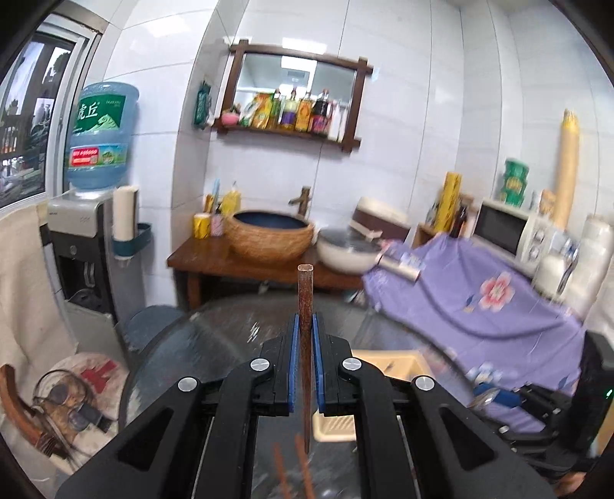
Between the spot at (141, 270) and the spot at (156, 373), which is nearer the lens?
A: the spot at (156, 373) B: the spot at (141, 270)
A: the spot at (156, 373)

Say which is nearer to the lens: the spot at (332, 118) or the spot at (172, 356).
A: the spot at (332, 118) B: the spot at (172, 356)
B: the spot at (172, 356)

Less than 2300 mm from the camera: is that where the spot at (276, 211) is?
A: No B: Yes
B: Yes

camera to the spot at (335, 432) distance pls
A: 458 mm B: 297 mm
B: 297 mm

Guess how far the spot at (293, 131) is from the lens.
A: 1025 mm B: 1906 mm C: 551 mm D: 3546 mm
A: 1025 mm

